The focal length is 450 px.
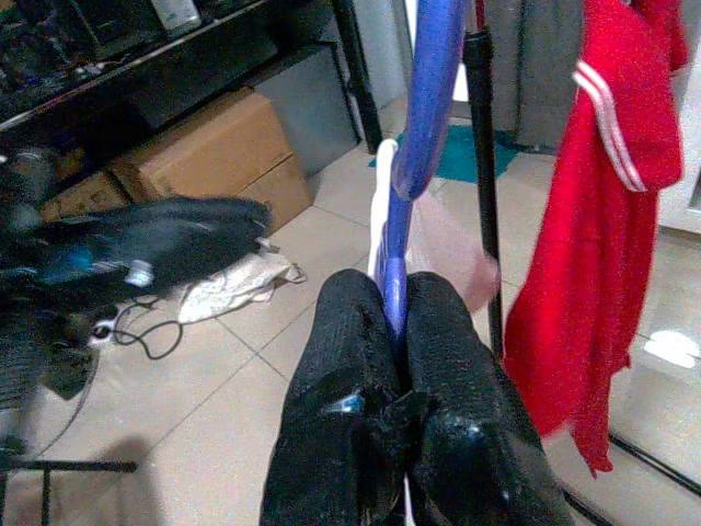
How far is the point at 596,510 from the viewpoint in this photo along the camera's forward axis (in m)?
0.720

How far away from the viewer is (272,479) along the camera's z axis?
0.057 meters

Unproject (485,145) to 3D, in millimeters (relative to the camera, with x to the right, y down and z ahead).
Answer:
(152, -125, 502)

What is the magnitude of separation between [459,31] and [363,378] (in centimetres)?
4.9

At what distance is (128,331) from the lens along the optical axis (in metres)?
1.320

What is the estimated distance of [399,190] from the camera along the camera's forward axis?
0.071 metres

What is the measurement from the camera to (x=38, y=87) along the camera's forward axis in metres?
1.066

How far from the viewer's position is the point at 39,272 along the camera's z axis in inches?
5.35

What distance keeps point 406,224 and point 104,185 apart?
60.92 inches

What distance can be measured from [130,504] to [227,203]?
1.014 meters

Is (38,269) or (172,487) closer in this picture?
(38,269)

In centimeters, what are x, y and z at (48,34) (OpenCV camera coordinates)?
(-73.6, -53.9, 108.9)

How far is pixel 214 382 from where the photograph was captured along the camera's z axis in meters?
1.091

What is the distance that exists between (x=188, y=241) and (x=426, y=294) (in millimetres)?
88

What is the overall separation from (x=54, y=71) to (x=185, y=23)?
0.356 m

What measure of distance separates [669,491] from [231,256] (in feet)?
2.899

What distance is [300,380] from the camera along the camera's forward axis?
0.214ft

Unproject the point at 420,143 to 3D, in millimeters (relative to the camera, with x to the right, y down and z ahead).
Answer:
(10, -17, 67)

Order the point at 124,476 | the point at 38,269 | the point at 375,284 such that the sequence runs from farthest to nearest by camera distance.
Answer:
1. the point at 124,476
2. the point at 38,269
3. the point at 375,284

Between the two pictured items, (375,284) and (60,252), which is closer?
(375,284)

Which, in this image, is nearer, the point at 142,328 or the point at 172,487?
the point at 172,487

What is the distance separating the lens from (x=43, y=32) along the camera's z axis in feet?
3.594

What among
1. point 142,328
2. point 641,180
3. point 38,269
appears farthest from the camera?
point 142,328
